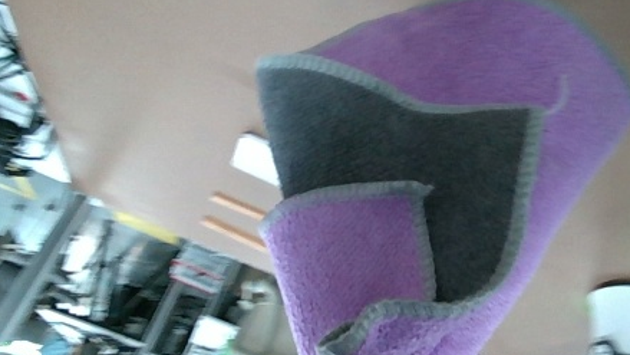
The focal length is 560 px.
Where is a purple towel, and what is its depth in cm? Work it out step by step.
Location: (441, 132)
Edges: (259, 88), (536, 266)
Apparent size = √((536 - 259)² + (266 - 88)²) = 329 px
Actual size ≈ 11.3 cm
Distance = focal length · actual size / apparent size = 560 · 11.3 / 329 = 19.2 cm
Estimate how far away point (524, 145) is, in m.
0.18
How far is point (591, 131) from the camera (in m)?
0.20
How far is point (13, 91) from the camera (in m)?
0.90
